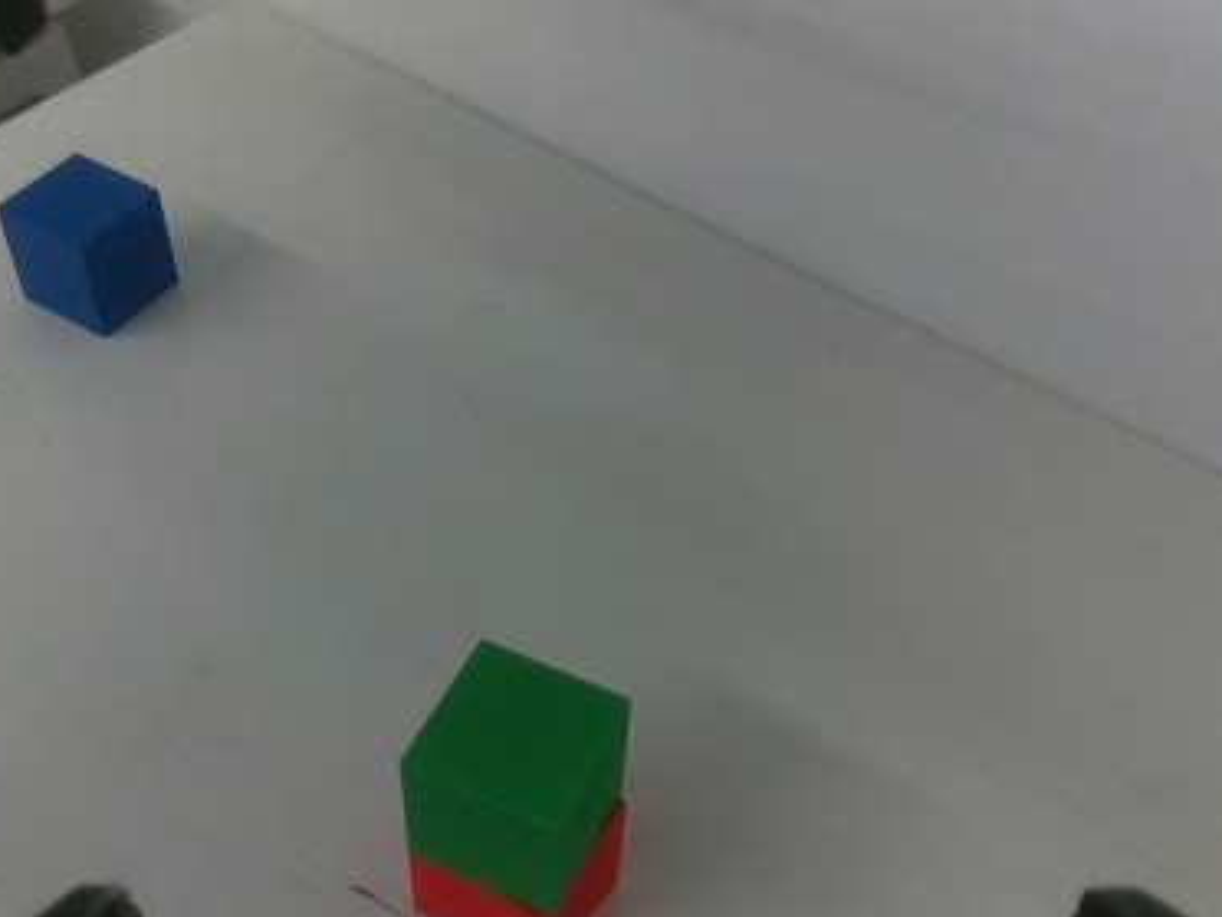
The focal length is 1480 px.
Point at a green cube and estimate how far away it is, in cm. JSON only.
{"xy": [514, 760], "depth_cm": 41.4}
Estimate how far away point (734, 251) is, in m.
0.727
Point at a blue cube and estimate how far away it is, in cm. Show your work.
Location: (83, 225)
Edge pixels: (25, 288), (159, 199)
Size in pixels = √((159 − 25)² + (288 − 199)²) = 161 px
True size ≈ 7.6 cm
Depth = focal length × true size / size in pixels = 1480 × 7.6 / 161 = 69.9 cm
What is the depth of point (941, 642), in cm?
57.2
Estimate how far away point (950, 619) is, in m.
0.579
